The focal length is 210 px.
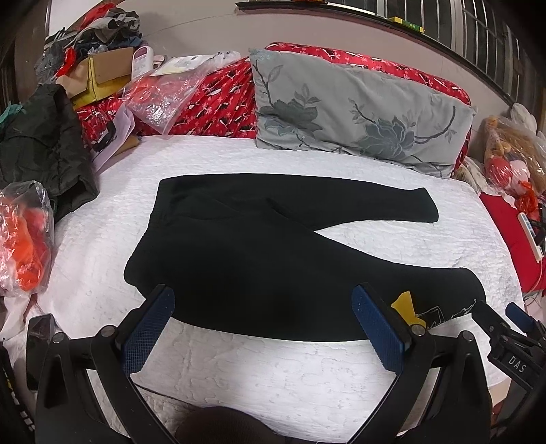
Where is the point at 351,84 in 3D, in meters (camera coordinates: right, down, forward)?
(0.200, -0.319, 0.376)

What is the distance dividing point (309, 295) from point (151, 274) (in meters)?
0.193

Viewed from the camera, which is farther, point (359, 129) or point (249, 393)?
point (359, 129)

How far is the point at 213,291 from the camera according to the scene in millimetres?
227

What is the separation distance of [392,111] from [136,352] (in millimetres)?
584

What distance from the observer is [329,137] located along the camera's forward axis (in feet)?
1.625

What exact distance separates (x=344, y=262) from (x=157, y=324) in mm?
233

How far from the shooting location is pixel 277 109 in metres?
0.464

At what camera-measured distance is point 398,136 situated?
1.396 feet

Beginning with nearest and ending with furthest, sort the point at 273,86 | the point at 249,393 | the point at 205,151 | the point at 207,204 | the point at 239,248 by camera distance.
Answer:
the point at 249,393 < the point at 239,248 < the point at 207,204 < the point at 273,86 < the point at 205,151

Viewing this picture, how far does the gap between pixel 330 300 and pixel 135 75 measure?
0.999 m

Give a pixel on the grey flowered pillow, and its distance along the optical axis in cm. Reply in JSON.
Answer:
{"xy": [355, 113], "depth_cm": 41.9}

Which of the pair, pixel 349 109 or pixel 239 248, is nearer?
pixel 239 248

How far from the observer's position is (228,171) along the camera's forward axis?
1.369 feet

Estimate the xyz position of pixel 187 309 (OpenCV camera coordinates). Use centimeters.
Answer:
(-8.7, 9.7, 21.6)

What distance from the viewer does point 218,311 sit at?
216 mm

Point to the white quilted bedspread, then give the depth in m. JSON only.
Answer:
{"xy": [273, 368], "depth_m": 0.184}

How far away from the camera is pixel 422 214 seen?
12.76 inches

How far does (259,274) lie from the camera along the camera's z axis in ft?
0.795

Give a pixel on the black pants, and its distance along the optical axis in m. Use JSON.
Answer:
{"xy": [238, 259], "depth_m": 0.253}
